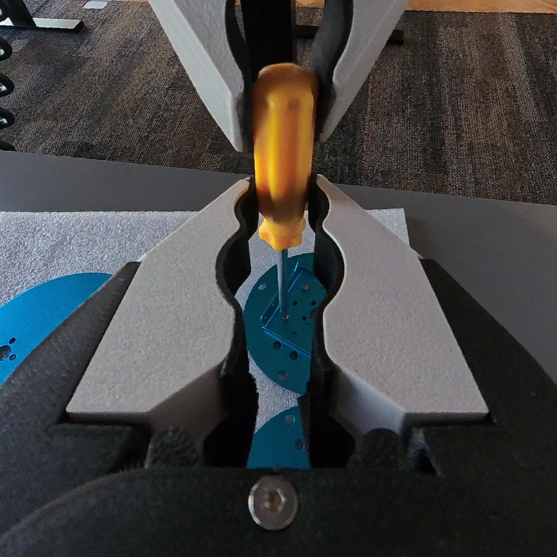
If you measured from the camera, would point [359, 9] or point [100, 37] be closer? point [359, 9]
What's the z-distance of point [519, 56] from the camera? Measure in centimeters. 141.4
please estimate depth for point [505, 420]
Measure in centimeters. 6.6
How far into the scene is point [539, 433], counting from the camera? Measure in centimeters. 6.4
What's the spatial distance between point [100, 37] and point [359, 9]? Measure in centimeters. 203.8
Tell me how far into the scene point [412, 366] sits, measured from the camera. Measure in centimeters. 7.4
